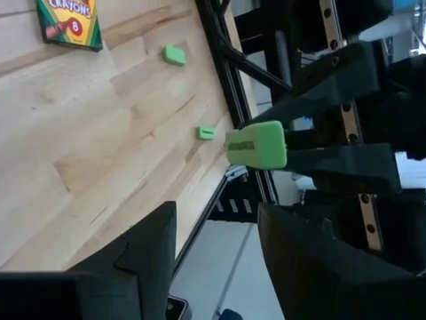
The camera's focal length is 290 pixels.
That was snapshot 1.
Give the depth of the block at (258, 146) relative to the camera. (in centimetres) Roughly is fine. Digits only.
13
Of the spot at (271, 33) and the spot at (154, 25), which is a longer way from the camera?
spot at (271, 33)
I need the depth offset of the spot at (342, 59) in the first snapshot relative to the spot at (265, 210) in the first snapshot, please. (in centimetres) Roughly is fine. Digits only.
7
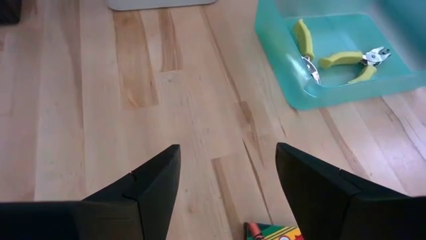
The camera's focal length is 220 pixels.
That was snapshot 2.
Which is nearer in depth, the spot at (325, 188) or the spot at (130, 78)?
spot at (325, 188)
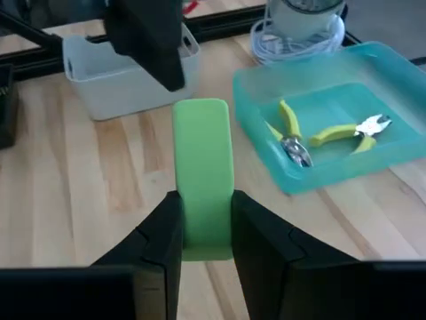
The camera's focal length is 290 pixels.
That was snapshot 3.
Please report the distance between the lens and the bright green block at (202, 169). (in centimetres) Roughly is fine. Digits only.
10
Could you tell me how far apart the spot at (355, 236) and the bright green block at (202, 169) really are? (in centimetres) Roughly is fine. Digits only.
30
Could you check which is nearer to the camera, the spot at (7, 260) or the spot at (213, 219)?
spot at (213, 219)
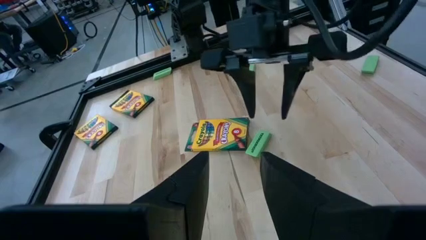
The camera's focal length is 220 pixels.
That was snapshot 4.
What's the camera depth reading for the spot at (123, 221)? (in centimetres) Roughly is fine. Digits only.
4
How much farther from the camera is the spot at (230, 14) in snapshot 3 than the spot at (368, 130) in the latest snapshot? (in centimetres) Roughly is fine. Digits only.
29
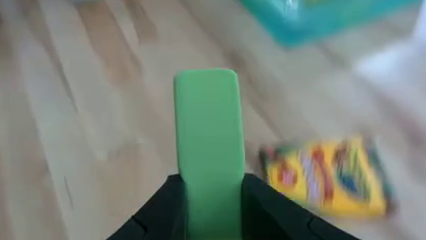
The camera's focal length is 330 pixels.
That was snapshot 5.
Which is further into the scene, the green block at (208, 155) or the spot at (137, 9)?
spot at (137, 9)
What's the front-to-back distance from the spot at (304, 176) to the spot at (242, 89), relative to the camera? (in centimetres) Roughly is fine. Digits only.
7
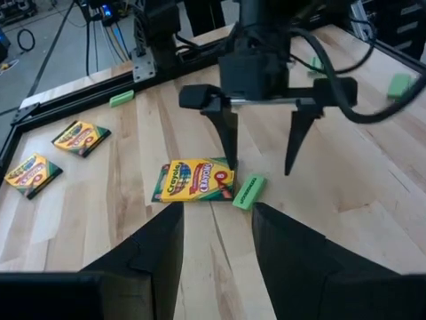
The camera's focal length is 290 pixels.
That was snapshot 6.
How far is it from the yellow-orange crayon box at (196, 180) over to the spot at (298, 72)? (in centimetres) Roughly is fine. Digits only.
29
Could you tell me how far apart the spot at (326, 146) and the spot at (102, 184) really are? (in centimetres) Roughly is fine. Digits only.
33
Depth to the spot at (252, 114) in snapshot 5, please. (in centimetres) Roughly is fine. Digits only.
36
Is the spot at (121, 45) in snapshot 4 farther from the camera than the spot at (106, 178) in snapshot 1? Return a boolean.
True
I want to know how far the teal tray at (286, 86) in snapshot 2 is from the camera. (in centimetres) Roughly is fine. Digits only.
28
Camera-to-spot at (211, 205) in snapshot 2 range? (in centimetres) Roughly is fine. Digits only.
22
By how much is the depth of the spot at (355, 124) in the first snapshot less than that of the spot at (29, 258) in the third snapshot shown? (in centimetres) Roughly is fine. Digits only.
11
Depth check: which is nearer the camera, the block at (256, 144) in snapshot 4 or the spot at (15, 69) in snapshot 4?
block at (256, 144) in snapshot 4
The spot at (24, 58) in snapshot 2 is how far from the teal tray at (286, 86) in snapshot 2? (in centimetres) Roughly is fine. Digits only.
34
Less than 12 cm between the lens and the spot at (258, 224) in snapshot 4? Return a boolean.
False
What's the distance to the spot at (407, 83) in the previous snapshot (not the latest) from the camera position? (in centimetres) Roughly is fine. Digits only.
39
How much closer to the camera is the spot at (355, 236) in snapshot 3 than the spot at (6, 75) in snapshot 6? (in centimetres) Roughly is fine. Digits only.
313
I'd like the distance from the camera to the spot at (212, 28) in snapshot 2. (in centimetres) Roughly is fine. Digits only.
33
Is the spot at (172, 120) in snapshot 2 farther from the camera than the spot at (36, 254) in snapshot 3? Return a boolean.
False
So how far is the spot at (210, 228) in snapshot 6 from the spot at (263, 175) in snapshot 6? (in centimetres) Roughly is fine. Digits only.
10
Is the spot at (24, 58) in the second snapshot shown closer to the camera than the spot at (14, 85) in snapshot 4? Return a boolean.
True
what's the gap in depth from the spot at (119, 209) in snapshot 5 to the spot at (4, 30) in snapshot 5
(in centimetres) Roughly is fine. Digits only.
14
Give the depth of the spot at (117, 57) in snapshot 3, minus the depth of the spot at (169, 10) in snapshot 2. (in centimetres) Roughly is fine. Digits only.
16
